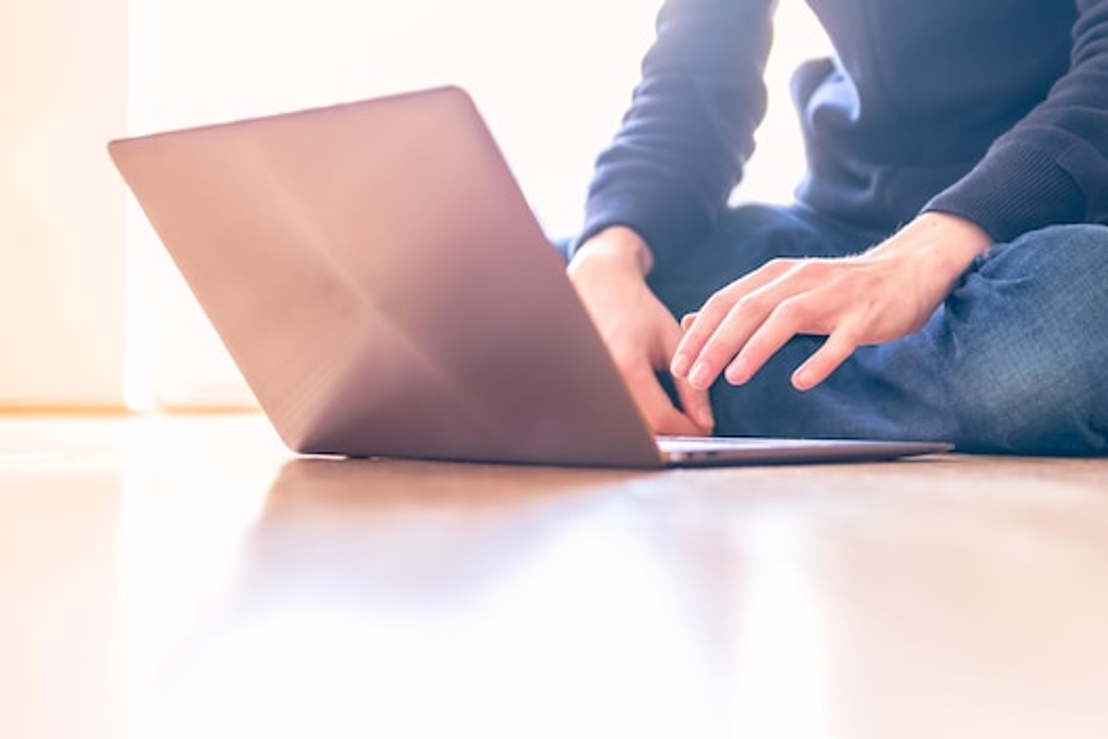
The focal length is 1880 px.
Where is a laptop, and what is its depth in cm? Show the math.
Position in the image: (405, 294)
Opposite edges: (109, 143), (939, 451)
Apparent span = sqrt((939 - 109)^2 + (451 - 143)^2) = 885 px
Real span ≈ 40.0 cm
Distance = focal length * real span / apparent span = 1880 * 40.0 / 885 = 85.0 cm
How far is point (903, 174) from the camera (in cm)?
121.2
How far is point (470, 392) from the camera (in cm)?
87.5
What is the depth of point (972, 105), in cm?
118.0
